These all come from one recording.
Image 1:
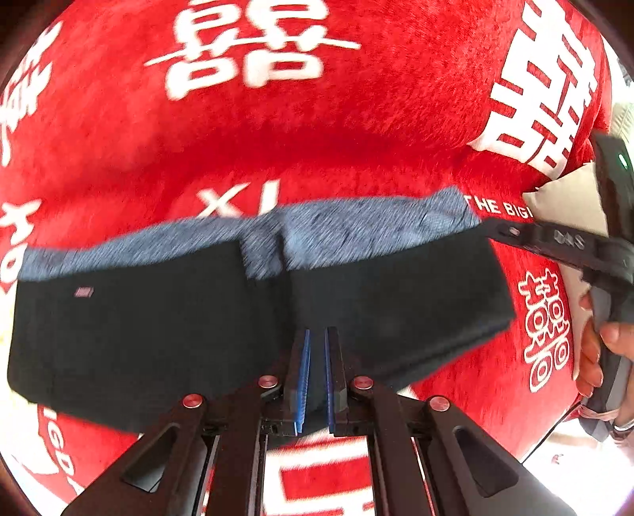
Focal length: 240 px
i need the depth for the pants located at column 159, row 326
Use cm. 17.9 centimetres
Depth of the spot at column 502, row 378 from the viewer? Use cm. 19.6 centimetres
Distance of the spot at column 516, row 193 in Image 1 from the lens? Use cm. 31.9 centimetres
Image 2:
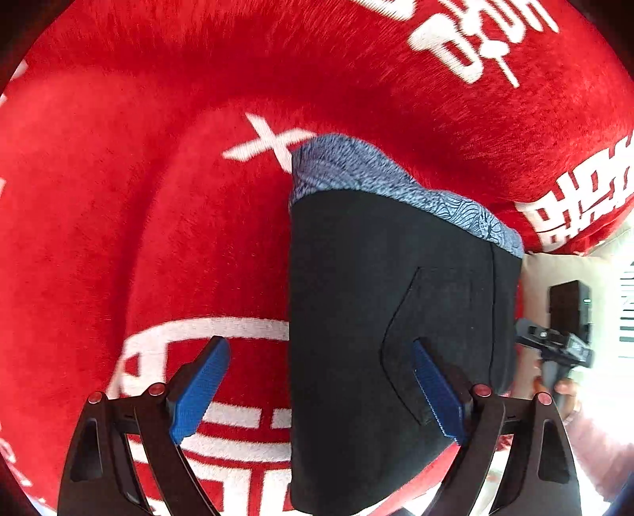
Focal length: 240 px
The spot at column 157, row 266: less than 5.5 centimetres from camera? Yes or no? No
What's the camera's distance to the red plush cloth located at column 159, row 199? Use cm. 14.0 centimetres
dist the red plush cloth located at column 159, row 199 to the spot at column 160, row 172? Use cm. 2.1 centimetres
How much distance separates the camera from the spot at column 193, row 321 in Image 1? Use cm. 18.5 centimetres
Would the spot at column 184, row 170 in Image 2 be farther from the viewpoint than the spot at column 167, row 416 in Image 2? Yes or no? Yes
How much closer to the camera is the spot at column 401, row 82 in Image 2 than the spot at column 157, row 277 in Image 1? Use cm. 6.2 centimetres
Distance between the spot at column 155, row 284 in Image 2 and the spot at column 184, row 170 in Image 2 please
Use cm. 8.2 centimetres
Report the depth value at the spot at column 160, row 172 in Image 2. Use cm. 14.1 centimetres
